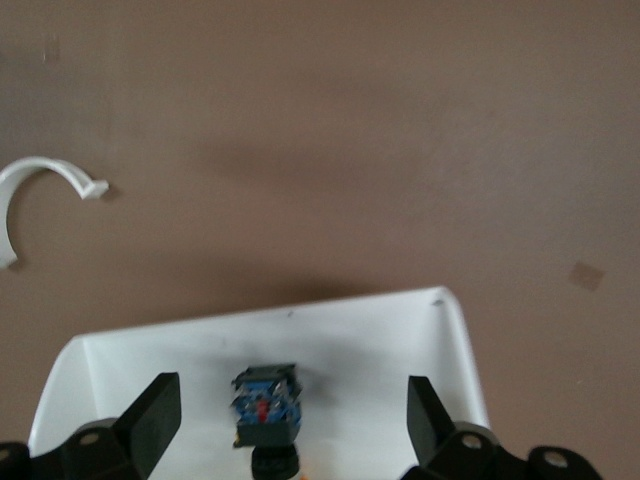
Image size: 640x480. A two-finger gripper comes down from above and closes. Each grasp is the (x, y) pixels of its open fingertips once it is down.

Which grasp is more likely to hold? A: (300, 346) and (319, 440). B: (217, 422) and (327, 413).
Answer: B

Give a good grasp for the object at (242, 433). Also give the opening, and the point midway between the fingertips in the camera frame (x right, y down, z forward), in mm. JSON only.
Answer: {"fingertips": [[222, 403], [315, 391]], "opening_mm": 65, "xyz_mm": [-36, 103, 256]}

